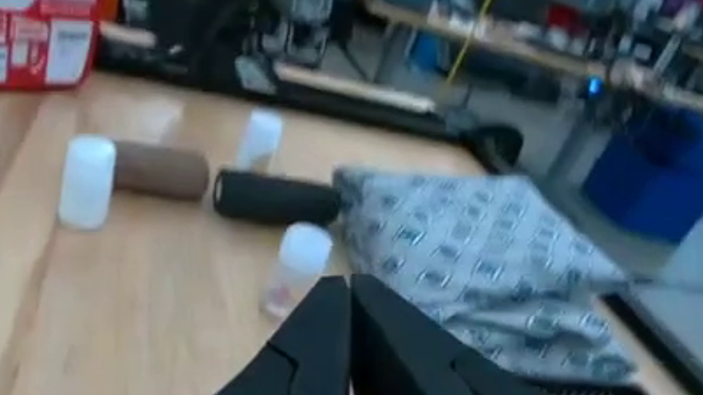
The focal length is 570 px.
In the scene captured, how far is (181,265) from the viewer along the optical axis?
15.57 inches

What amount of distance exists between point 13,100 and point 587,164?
364.8 cm

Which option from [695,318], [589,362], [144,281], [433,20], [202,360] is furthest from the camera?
[695,318]

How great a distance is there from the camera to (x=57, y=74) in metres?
0.539

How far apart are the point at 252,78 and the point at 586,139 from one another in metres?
2.878

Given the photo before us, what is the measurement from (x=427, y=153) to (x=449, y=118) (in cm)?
12.6

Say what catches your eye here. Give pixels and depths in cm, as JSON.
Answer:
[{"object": "brown tube", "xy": [160, 169], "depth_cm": 44.7}]

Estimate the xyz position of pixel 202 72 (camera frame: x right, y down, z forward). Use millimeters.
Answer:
(-185, -155, 688)

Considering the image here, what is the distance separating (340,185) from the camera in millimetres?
513

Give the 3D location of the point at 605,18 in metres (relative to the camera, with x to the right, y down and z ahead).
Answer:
(1.412, -1.007, 3.344)

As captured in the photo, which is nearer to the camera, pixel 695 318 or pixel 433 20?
pixel 433 20

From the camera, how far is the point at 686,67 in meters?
5.363

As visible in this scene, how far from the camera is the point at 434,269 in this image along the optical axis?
407mm

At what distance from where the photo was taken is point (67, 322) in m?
0.315

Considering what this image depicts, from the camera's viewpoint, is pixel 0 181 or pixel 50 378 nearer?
pixel 50 378

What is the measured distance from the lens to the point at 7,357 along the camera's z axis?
281 mm

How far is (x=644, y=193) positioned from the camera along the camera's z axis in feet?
10.558

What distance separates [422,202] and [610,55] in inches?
114.76
